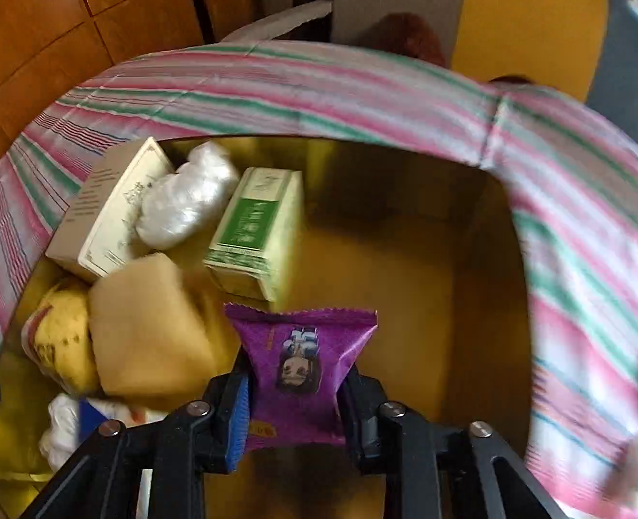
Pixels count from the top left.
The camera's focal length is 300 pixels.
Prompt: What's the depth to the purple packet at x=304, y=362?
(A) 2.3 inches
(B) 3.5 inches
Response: B

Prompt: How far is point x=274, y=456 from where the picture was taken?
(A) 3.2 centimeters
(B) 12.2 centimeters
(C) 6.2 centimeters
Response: B

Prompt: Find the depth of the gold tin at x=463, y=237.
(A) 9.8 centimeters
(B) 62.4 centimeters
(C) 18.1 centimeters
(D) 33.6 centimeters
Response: C

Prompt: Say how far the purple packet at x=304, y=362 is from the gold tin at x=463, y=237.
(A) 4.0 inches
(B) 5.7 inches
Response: B

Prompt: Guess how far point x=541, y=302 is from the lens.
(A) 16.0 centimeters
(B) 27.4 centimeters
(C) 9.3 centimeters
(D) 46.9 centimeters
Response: A

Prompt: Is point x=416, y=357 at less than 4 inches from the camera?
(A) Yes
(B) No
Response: B

